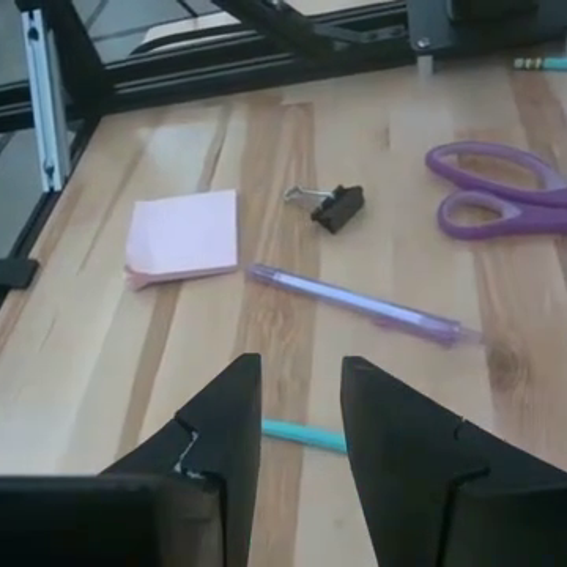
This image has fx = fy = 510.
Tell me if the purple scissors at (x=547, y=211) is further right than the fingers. yep
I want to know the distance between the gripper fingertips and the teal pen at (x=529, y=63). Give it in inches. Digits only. 15
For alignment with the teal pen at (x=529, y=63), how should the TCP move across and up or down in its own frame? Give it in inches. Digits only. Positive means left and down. (-8, -3)
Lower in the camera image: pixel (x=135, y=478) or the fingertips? pixel (x=135, y=478)
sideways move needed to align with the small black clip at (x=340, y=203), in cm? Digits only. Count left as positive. -4
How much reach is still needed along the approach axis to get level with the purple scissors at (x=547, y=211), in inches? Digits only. 8
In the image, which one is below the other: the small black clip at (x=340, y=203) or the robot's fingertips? the robot's fingertips
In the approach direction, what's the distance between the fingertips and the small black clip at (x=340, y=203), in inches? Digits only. 9
